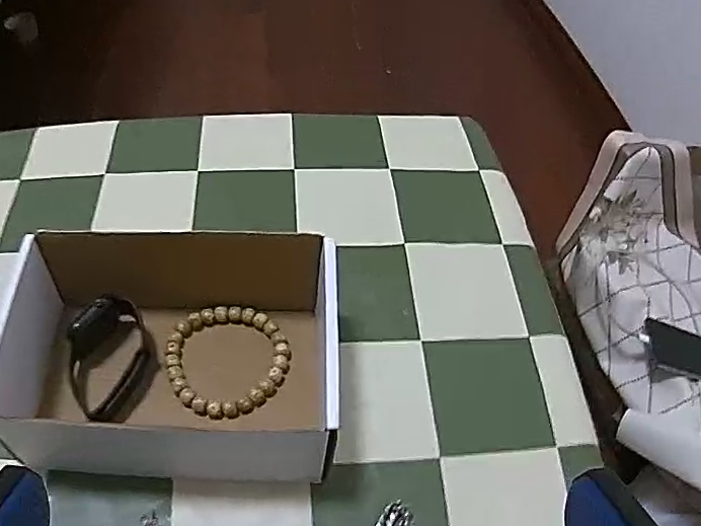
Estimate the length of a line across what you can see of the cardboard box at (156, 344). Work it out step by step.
Actual size ≈ 13.8 cm
Endpoints: (153, 475), (160, 233)
Size in the image = √((160 - 153)² + (475 - 233)²) = 242 px
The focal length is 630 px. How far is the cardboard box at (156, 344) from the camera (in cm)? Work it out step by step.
Distance = focal length × actual size / size in the image = 630 × 13.8 / 242 = 35.9 cm
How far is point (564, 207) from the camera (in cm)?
113.0
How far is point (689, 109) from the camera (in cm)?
95.0
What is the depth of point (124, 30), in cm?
145.1
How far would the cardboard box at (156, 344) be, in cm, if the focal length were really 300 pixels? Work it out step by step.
Distance = focal length × actual size / size in the image = 300 × 13.8 / 242 = 17.1 cm
